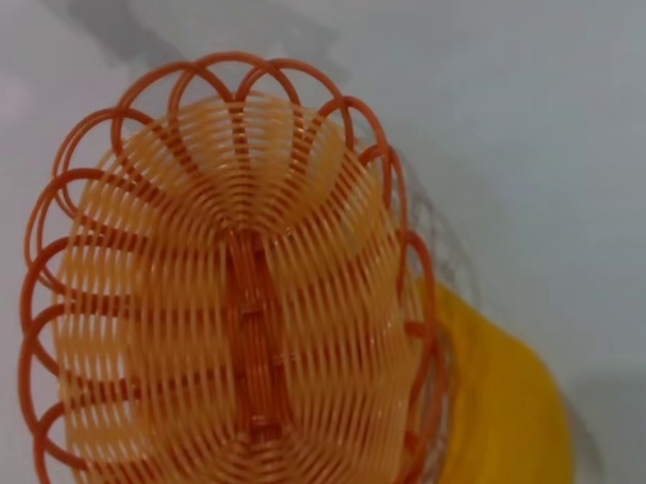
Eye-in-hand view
How far back from the lens is the basket at pixel (229, 331)? 25.4 centimetres
How far back from the lens is the point at (86, 145)? 34.6 centimetres
How far back from the lens is the point at (60, 156)? 33.4 centimetres
How far back from the lens is the point at (261, 288)? 26.1 centimetres
